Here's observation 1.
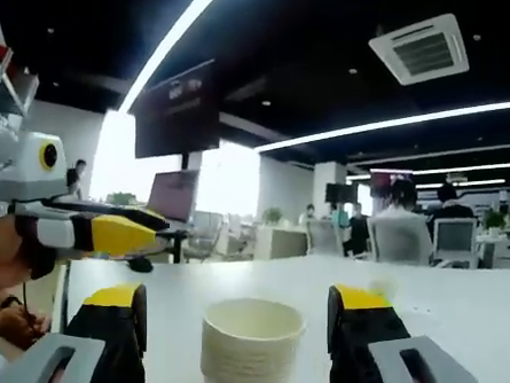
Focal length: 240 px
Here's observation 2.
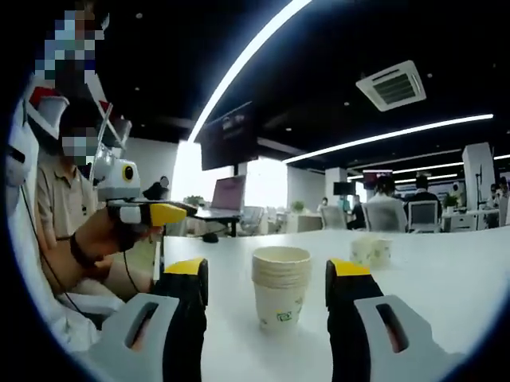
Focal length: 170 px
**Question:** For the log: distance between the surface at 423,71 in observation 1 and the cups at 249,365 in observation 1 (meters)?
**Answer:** 2.97

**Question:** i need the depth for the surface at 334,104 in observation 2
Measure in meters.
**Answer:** 2.72

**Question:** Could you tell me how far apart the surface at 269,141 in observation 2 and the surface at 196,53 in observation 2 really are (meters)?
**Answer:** 3.24

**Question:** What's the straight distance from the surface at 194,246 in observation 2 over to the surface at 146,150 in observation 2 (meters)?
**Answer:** 4.87

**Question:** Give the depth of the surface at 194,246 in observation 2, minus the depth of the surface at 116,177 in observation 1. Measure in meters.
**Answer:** -3.72

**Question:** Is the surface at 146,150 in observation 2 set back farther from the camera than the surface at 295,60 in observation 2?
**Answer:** yes

